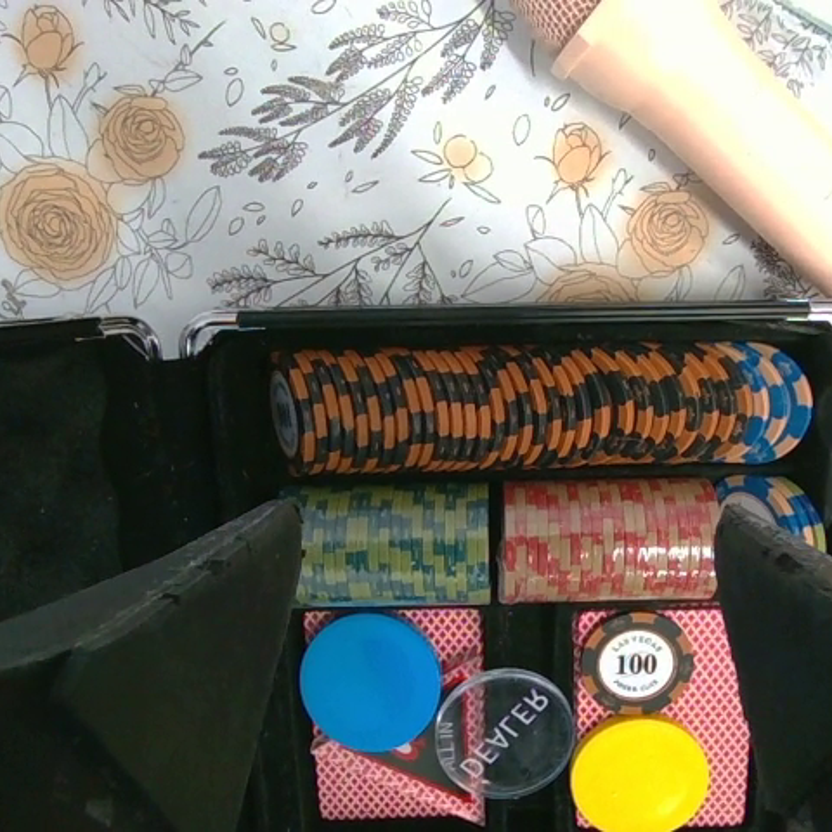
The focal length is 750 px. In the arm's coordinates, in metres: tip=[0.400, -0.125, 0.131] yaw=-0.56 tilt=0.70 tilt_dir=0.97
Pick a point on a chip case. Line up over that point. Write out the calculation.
Chip case: pixel (520, 318)
Going straight down, the gripper lands at: (498, 443)
Offset right in the picture ≈ 0.008 m
Offset up in the picture ≈ 0.037 m
Picture right, in the arm's axes = (cos(yaw), sin(yaw)) = (cos(-0.56), sin(-0.56)) = (0.847, -0.531)
Picture up, in the arm's axes = (-sin(yaw), cos(yaw)) = (0.531, 0.847)
Move = offset right × picture right + offset up × picture up = 0.008 × (0.847, -0.531) + 0.037 × (0.531, 0.847) = (0.026, 0.027) m
Goal = tip + move = (0.400, -0.125) + (0.026, 0.027) = (0.426, -0.098) m
Length of the move = √(0.026² + 0.027²) = 0.037 m
Lined up before moving (within 0.02 m)? 0.037 ≥ 0.02, so no
